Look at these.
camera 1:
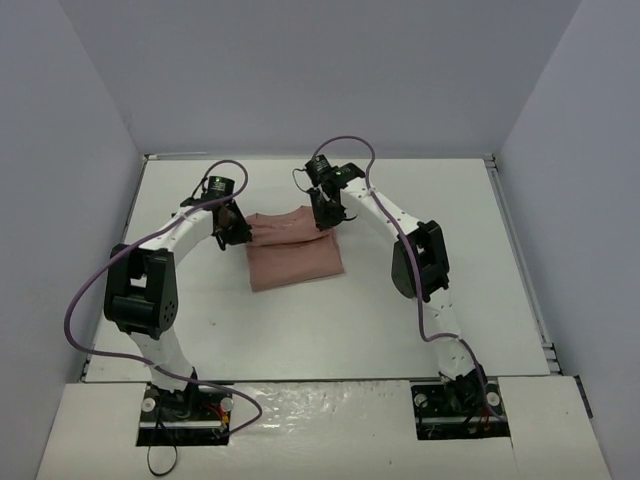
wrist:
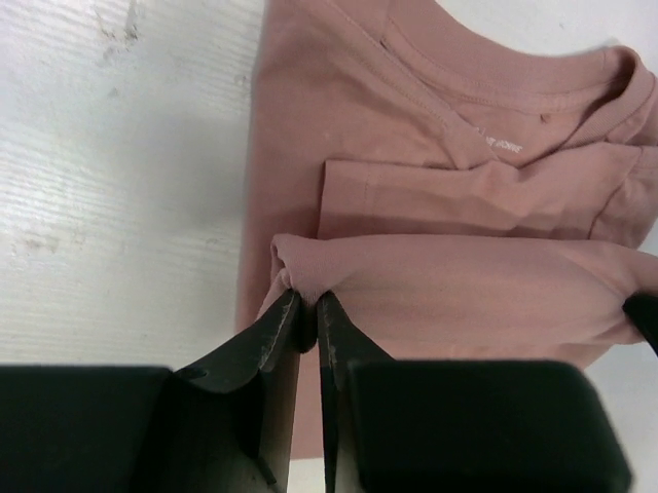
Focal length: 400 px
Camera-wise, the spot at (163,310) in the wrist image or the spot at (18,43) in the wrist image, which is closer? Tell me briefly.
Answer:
Going with the spot at (18,43) in the wrist image.
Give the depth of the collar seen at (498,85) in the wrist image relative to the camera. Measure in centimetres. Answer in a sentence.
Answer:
It's roughly 19.4 centimeters from the lens.
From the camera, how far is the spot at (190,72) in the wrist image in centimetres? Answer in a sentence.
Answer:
That's 15.1 centimeters.
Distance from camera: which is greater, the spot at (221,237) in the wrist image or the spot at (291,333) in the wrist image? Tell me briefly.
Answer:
The spot at (221,237) in the wrist image.
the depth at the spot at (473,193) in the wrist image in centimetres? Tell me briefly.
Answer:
About 21.1 centimeters from the camera.
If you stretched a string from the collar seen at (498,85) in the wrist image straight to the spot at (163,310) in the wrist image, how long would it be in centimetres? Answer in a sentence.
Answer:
It's about 19.4 centimeters.
